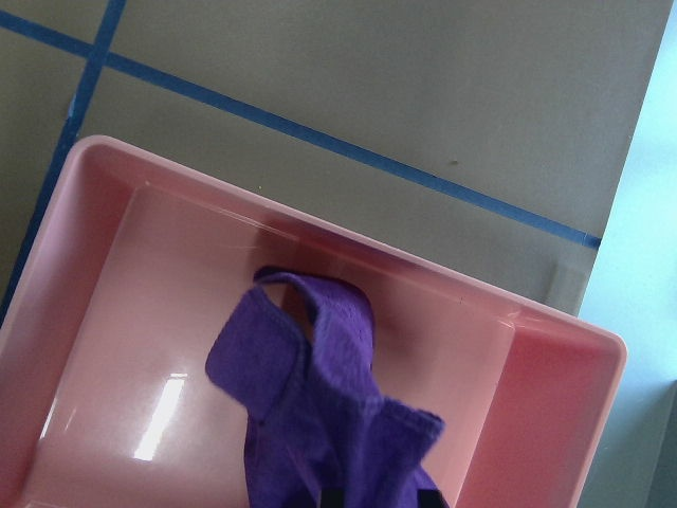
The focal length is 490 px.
Question: More than 20 cm between the camera and the spot at (318, 174)?
Answer: Yes

Question: How far does the pink bin located at (106, 212) lie from the point of view of this shot? If something is missing from the image, reply n/a.
Answer: 28.9 cm

Question: Q: distance between the spot at (464, 423) and the purple cloth located at (317, 401)? If something is missing from the image, reply n/a.
Answer: 23.4 cm

